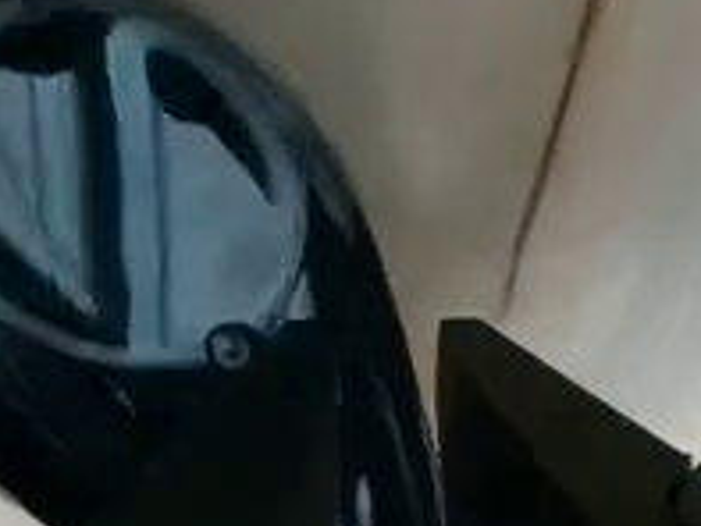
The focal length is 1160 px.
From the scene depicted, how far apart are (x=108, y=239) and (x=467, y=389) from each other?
33 mm

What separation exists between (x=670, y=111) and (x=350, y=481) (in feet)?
0.15

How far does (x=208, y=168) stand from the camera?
9.8 centimetres

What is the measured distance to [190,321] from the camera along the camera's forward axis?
0.335 feet

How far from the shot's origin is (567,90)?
0.11 meters

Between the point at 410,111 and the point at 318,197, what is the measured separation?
0.68 inches

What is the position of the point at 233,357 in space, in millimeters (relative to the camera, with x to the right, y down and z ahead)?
(-10, 8, 103)

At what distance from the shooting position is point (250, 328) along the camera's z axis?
4.01 inches

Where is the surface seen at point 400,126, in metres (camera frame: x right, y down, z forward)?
(0.005, -0.014, 0.114)

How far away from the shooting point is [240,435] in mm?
80

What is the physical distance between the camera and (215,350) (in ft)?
0.34

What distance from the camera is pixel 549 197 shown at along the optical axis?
0.383 feet

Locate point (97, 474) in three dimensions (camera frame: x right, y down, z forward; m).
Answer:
(-0.023, 0.019, 0.107)

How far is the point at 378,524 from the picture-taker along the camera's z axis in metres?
0.10

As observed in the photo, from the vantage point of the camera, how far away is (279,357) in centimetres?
9.6
